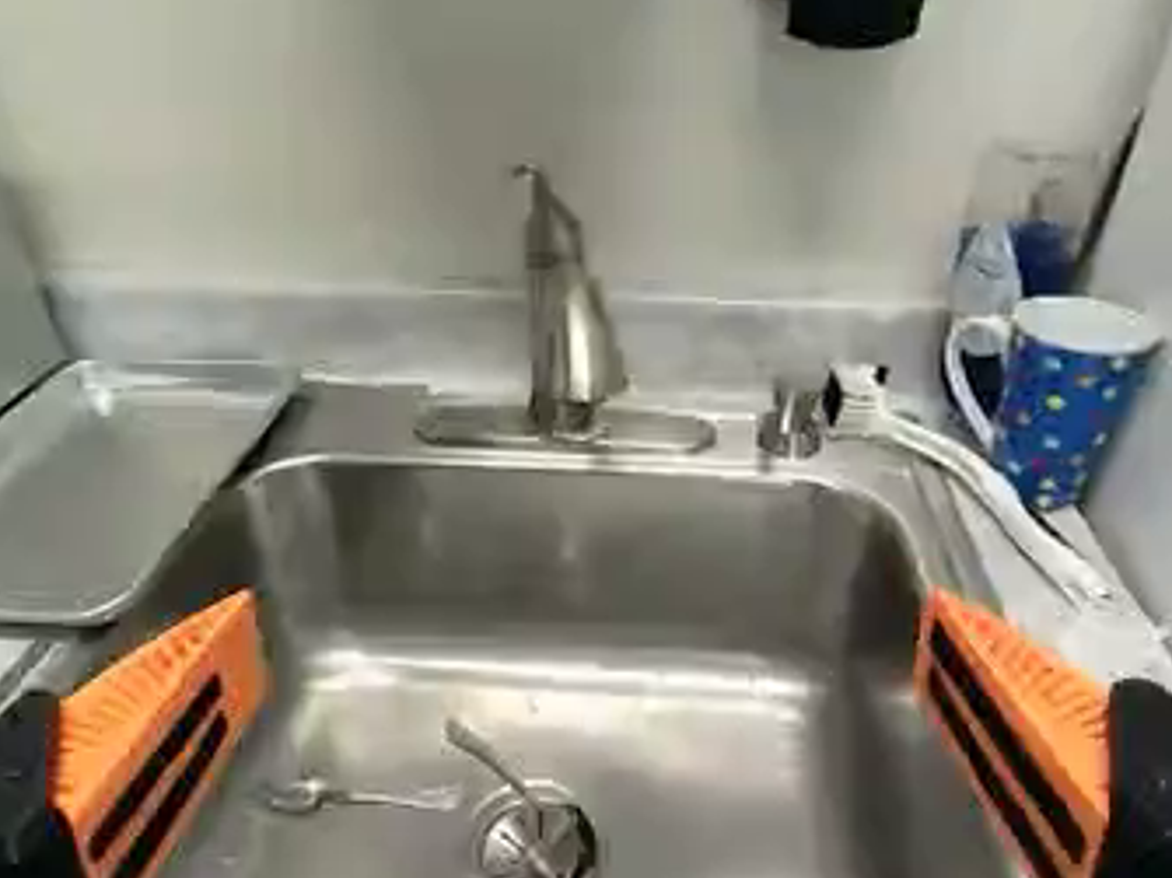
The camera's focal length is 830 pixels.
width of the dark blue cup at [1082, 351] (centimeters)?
13.6cm
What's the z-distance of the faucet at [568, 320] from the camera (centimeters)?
44.6cm
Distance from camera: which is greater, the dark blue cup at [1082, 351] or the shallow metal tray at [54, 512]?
the shallow metal tray
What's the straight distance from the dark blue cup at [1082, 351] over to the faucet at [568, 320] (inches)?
13.1in
